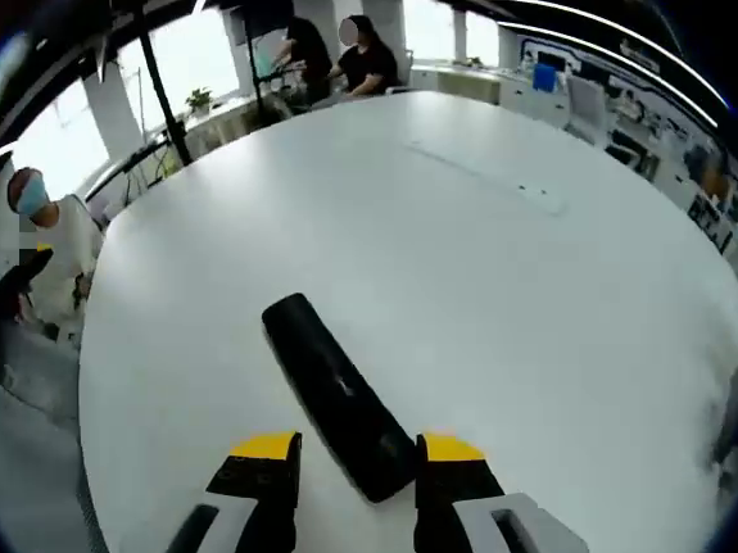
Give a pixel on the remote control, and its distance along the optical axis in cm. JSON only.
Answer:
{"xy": [334, 395], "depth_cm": 13.5}

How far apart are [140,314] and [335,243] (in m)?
0.235

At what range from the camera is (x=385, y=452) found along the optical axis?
0.369ft

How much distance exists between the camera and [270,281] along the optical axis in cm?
23.0

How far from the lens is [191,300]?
0.225 meters

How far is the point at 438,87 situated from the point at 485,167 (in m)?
2.530

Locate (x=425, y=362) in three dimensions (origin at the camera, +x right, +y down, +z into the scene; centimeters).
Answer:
(3.7, 5.5, 16.8)

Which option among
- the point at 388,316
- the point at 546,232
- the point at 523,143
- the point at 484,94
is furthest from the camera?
the point at 484,94

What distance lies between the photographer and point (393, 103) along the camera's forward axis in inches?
28.04

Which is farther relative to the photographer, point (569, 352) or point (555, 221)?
point (555, 221)

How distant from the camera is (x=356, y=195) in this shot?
1.033 feet

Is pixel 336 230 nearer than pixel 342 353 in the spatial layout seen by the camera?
No

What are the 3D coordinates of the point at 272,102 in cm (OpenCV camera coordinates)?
(-66.0, -127.8, 156.9)

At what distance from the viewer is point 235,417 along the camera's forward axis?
0.148m

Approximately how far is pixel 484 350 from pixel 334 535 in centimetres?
15.0

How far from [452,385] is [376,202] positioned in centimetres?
21.4

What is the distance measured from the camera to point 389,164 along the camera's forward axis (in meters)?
0.369

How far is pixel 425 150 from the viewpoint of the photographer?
1.313 feet
